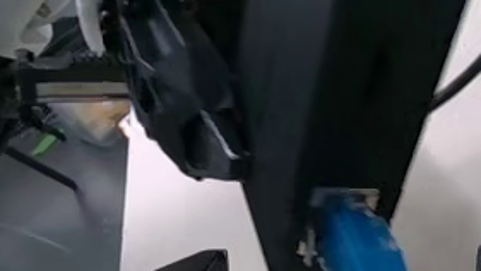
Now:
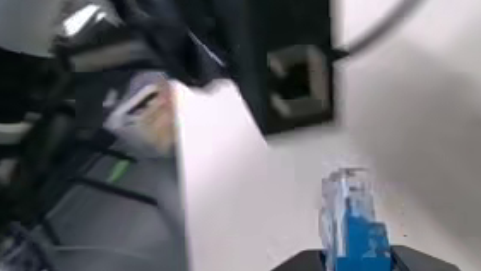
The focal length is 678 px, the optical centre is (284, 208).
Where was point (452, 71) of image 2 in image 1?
[437, 168]
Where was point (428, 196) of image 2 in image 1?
out of view
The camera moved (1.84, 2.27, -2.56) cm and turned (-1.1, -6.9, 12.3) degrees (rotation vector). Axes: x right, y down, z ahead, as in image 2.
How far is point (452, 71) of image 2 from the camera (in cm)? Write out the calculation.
Same point in image 1: (437, 168)
Lens distortion: small
With the camera's turn undone = (437, 168) rotated by (1.1, 6.9, -12.3) degrees = (511, 112)
Parallax in x = 511 - 452 = 59 px
Pixels from centre = 511 - 284 = 227 px
Depth = (focal length * move right - pixels from centre * move ahead) / parallax = (678 * 1.84 - 227 * (-2.56)) / 59 = (1247.52 - (-581.12)) / 59 = 1828.64 / 59 = 31.0 cm
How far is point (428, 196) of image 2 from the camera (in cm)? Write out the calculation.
Same point in image 1: out of view, so can't triangulate
Depth by eye ≈ 27.9 cm
